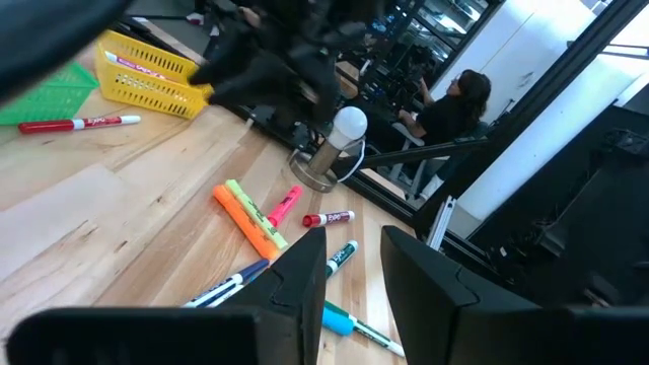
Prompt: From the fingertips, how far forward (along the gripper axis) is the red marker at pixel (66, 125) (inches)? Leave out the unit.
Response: 9.8

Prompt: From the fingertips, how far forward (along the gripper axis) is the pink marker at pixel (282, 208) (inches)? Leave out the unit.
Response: 12.8

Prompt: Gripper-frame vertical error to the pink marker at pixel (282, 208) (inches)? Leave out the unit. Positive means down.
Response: 5.2

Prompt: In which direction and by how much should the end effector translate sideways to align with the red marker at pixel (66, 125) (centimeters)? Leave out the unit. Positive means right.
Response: -28.8

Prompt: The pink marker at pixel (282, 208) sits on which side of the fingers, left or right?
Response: left

